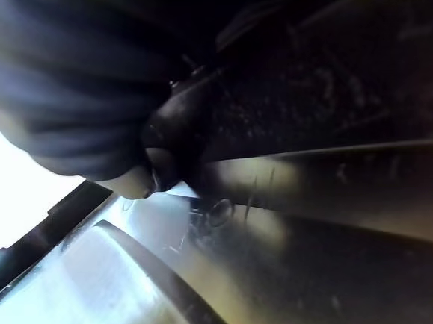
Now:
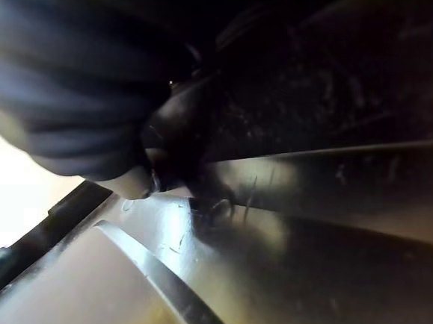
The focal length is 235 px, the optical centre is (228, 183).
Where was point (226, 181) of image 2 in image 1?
moved
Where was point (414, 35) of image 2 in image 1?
on the gripper
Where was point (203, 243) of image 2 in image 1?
moved
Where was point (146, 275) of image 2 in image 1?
moved
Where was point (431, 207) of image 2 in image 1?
on the gripper
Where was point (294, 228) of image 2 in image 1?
on the gripper
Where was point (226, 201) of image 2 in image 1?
on the gripper
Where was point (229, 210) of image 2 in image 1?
on the gripper
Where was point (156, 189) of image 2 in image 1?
on the gripper
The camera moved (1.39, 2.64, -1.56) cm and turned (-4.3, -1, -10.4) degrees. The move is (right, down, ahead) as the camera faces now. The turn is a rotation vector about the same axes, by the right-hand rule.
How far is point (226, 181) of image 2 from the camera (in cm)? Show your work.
Match in image 1: it moved, so can't triangulate
Depth ≈ 8.6 cm
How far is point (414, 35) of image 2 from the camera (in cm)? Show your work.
Match in image 1: it moves with the camera, so can't triangulate
Depth ≈ 4.3 cm
